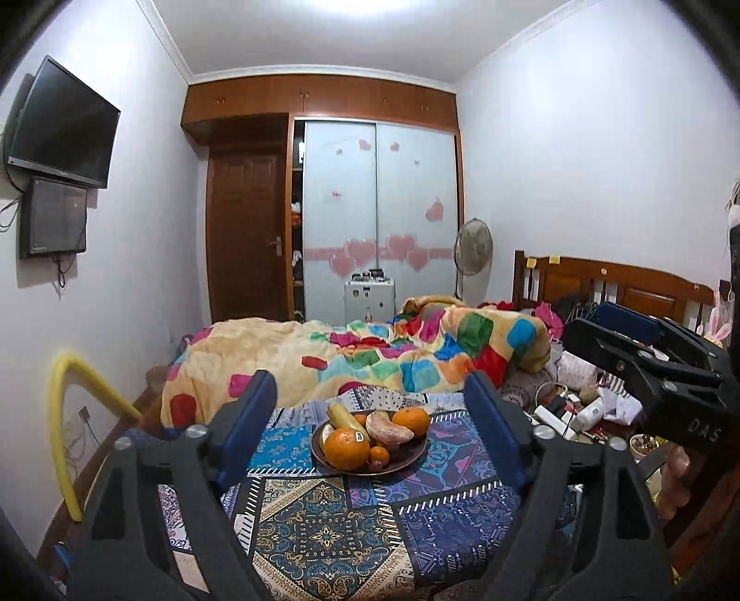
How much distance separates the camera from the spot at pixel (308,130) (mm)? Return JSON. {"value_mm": 2067}
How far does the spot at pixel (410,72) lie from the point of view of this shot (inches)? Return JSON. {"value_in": 79.1}
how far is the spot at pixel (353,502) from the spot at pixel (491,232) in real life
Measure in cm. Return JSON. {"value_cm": 216.8}
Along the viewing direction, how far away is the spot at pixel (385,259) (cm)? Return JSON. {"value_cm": 237.3}
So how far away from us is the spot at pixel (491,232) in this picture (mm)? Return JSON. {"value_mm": 2076}
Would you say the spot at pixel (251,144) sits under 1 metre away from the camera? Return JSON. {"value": false}
